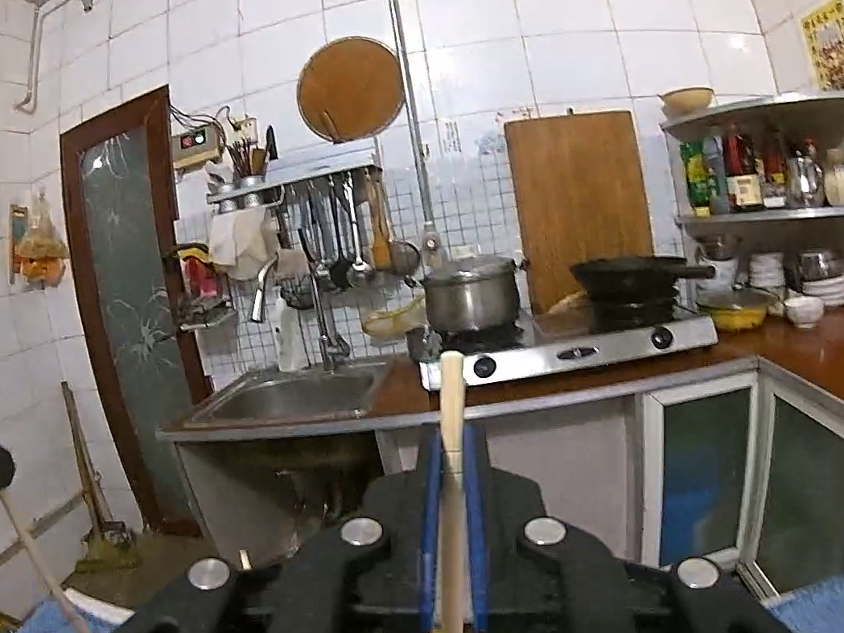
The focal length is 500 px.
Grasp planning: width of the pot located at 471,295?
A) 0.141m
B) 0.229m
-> B
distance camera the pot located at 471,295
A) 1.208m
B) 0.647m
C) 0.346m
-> A
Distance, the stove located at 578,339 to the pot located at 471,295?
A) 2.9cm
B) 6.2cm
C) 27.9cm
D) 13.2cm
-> C
